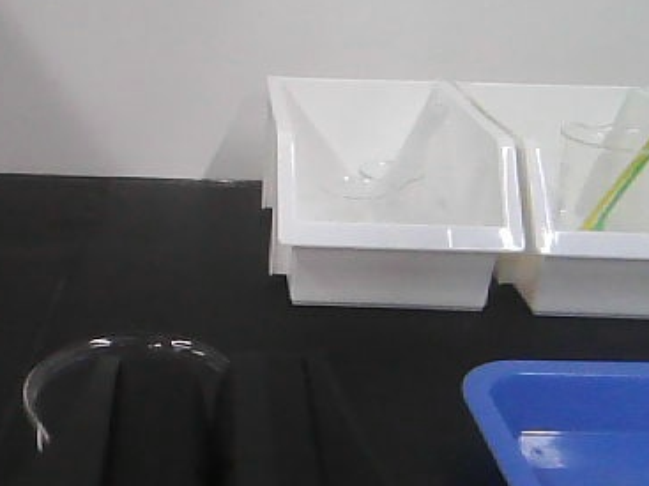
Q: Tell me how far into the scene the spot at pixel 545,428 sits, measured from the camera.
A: 47.6cm
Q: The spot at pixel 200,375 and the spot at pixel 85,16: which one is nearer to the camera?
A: the spot at pixel 200,375
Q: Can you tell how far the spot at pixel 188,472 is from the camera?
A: 8.9cm
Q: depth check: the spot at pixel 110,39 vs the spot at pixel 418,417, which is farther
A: the spot at pixel 110,39
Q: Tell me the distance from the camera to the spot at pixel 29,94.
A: 77.6cm
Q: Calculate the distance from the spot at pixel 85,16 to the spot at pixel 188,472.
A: 73.2cm
